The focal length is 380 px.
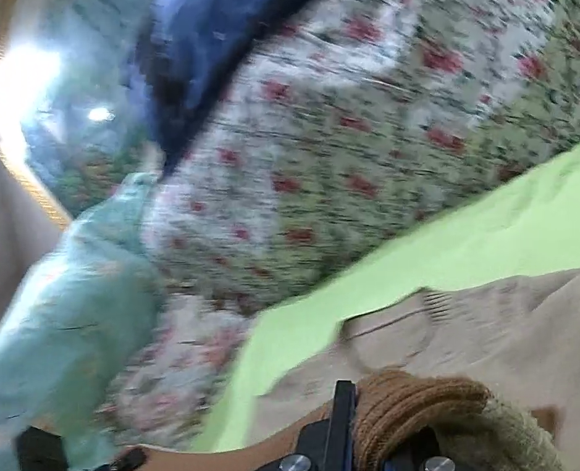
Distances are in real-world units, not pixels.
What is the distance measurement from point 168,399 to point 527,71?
0.849 meters

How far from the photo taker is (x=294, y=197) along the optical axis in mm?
580

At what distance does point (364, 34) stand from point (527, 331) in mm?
391

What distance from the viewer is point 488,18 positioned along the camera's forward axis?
34.6cm

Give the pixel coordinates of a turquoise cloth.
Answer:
[34,332]

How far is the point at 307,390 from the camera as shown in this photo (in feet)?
1.525

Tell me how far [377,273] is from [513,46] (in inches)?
14.11

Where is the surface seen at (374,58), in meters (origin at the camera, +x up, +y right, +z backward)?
(0.219, 0.093, -0.423)

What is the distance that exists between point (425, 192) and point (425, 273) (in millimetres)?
122

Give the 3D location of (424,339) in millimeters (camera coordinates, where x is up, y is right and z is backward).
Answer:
(-105, 135, -357)

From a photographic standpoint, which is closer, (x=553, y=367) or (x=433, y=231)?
(x=553, y=367)

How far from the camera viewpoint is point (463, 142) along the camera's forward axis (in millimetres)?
421

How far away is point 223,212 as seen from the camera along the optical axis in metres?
0.684

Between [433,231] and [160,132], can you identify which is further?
[160,132]

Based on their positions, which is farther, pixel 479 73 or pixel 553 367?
pixel 479 73

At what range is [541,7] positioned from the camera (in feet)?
0.999

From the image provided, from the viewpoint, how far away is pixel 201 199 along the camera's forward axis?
70.7 centimetres

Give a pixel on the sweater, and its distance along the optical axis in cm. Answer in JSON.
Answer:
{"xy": [540, 320], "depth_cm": 23.4}

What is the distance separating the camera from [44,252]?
1791 millimetres
